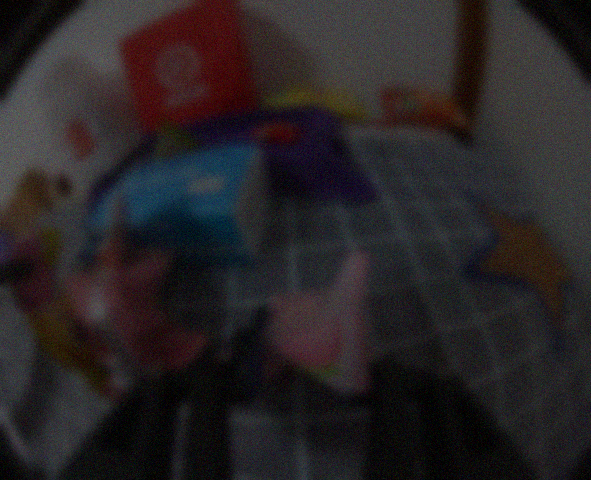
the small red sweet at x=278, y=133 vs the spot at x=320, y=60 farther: spot at x=320, y=60
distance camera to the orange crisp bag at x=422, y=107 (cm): 34.5
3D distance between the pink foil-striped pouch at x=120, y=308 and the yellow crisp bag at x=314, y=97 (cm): 41.3
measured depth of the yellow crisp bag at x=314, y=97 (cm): 35.7
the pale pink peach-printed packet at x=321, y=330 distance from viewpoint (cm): 7.9
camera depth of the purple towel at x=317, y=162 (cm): 19.3
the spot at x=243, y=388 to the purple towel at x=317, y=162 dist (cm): 17.8
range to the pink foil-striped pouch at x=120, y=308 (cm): 8.8
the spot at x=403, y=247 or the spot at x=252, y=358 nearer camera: spot at x=252, y=358
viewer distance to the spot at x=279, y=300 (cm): 11.3
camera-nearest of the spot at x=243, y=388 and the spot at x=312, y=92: spot at x=243, y=388
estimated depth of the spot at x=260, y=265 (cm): 16.3
